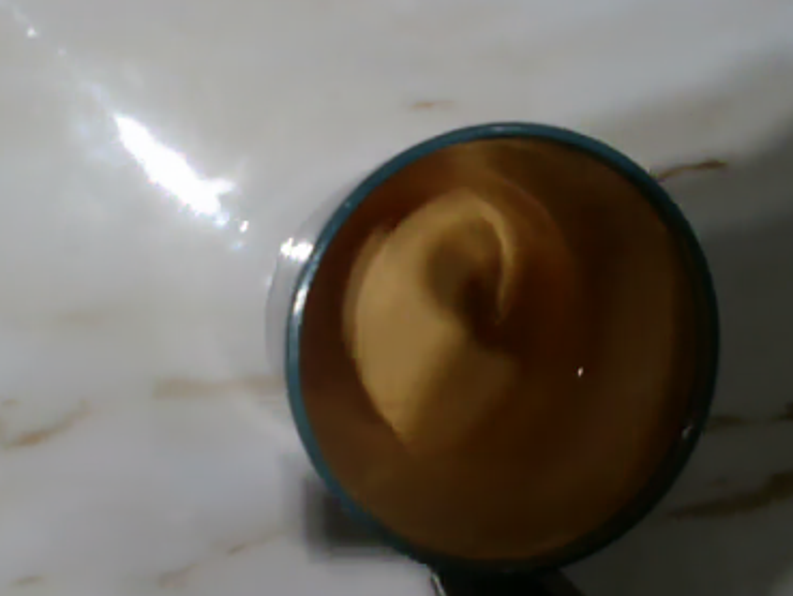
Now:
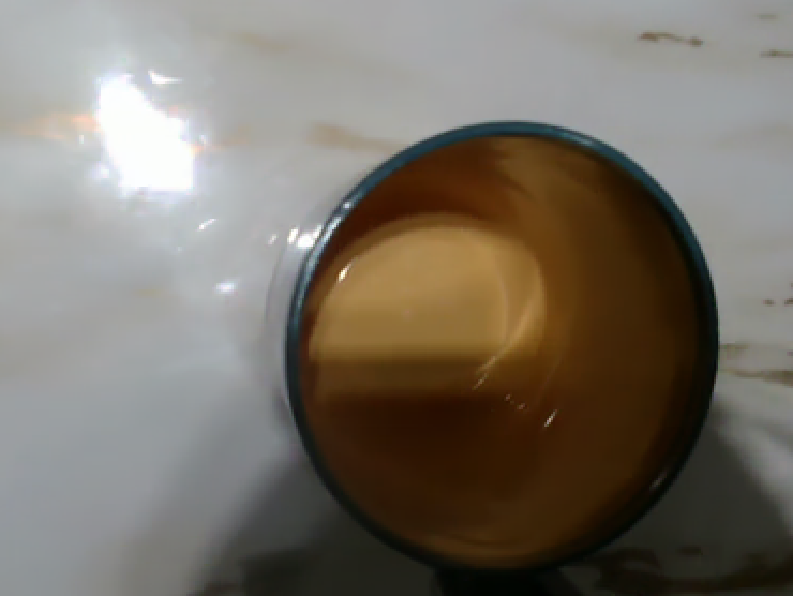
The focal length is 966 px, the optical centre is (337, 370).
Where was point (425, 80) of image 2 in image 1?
[252, 311]
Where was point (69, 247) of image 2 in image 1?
out of view
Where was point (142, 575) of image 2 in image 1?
out of view
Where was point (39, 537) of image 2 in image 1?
out of view
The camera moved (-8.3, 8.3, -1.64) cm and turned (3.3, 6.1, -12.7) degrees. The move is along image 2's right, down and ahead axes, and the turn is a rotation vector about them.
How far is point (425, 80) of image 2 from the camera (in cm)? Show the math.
Match in image 1: (252, 311)
Lens distortion: small
Corrected for the turn = (252, 311) rotated by (-3.3, -6.1, 12.7) degrees = (157, 337)
Disparity in x = 157 - 425 = -268 px
Pixels from centre = 157 - 337 = -180 px
Depth = (focal length * move right - pixels from centre * move ahead) / disparity = (966 * (-8.3) - (-180) * (-1.64)) / (-268) = (-8017.8 - 295.2) / (-268) = -8313 / (-268) = 31.0 cm
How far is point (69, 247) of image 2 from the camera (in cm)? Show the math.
Match in image 1: out of view, so can't triangulate
Depth ~ 30.5 cm
